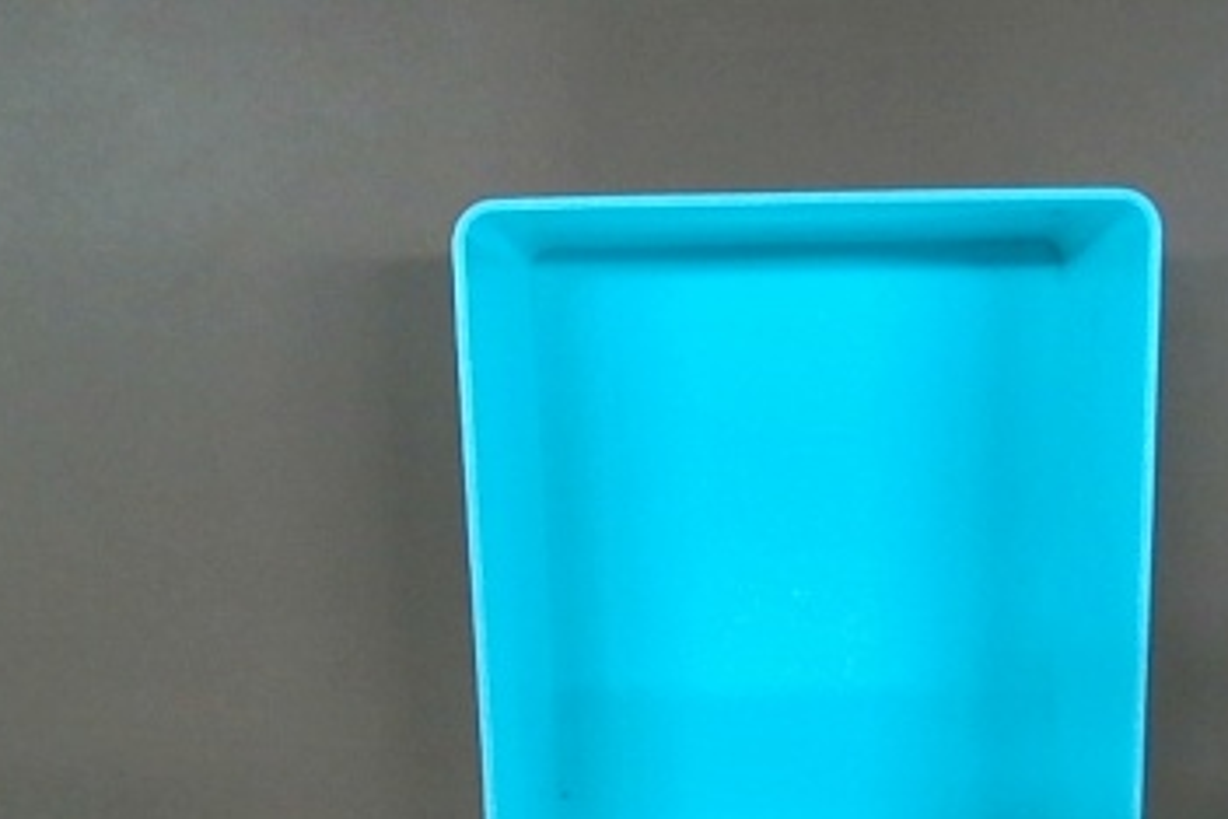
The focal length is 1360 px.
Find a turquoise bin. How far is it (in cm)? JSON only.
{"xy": [809, 453], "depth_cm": 56.3}
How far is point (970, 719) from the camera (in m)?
0.581
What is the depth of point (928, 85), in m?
0.545
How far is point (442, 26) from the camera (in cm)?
54.1
